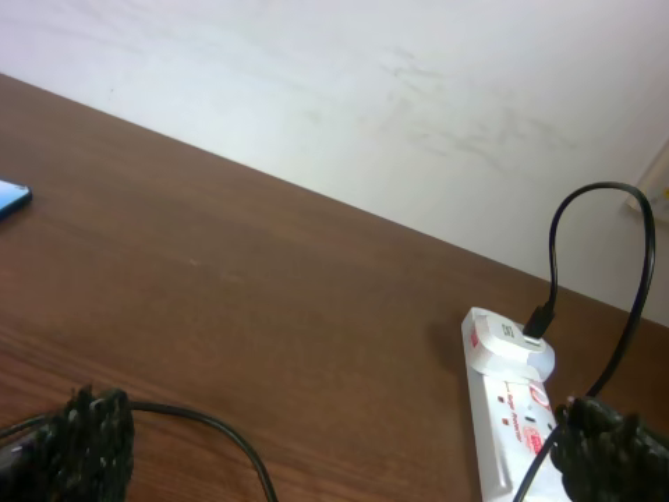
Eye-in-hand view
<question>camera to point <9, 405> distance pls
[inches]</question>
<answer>approx. 9.8 inches</answer>
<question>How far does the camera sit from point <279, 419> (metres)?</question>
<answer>approx. 0.298 metres</answer>
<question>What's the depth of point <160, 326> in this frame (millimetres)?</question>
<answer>approx. 332 millimetres</answer>
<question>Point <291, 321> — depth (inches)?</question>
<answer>approx. 15.1 inches</answer>
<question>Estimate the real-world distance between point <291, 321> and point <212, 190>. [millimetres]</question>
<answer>approx. 227 millimetres</answer>
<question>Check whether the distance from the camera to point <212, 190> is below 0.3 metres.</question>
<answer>no</answer>
